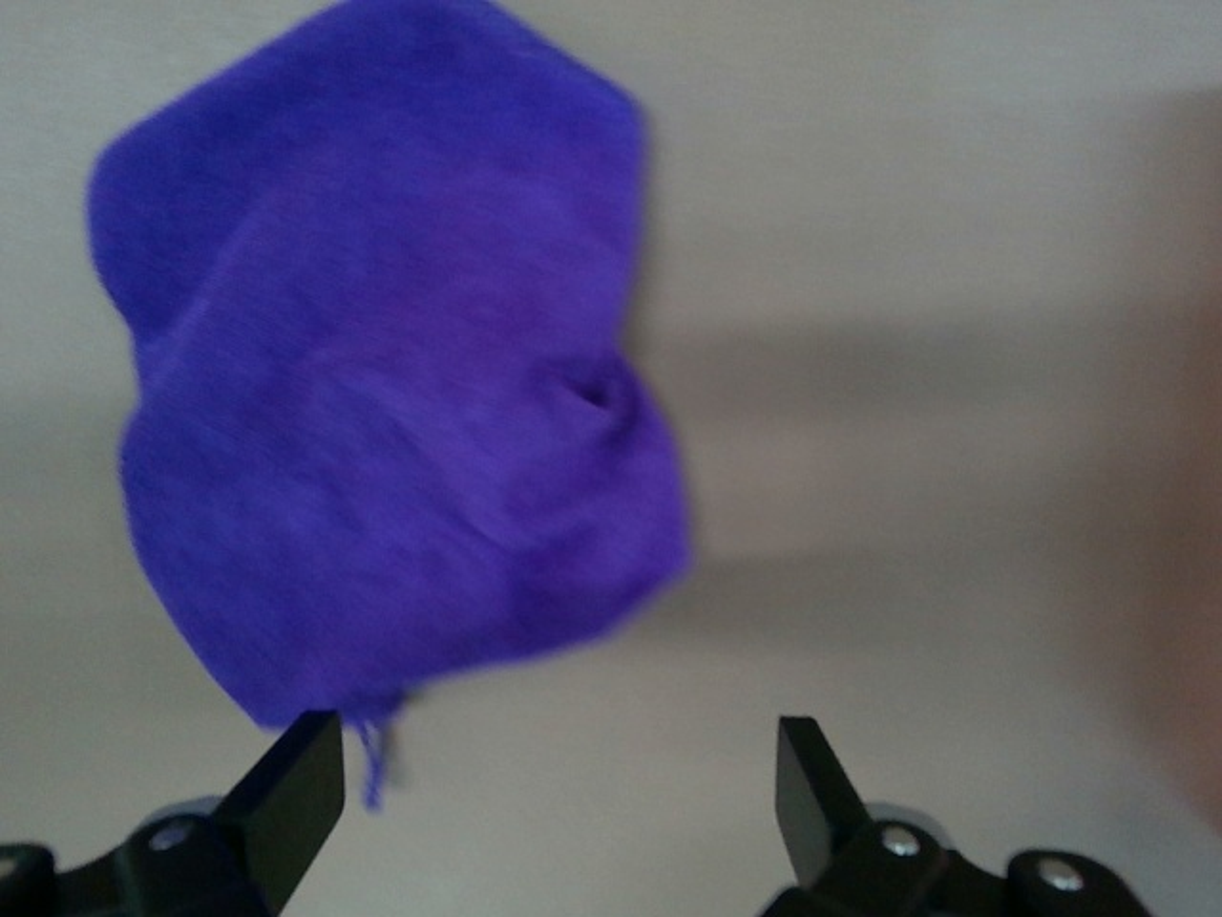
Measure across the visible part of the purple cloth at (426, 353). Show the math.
Physical size ≈ 13.8 cm
Endpoints: (141, 389), (616, 330)
Apparent size = √((616 - 141)² + (389 - 330)²) = 479 px
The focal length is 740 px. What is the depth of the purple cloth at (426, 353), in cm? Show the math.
Depth = focal length · physical size / apparent size = 740 · 13.8 / 479 = 21.3 cm
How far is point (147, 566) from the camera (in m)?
0.218
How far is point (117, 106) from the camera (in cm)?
21.2
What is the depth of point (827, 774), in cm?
12.3
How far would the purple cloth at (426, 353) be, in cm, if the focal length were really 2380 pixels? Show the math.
Depth = focal length · physical size / apparent size = 2380 · 13.8 / 479 = 68.6 cm
